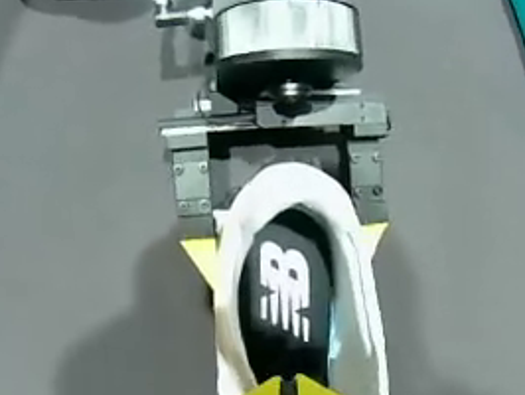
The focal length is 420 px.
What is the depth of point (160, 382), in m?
0.270
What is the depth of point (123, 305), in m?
0.272
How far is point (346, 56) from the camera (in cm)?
16.3
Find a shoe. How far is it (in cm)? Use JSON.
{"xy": [295, 287], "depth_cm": 24.5}
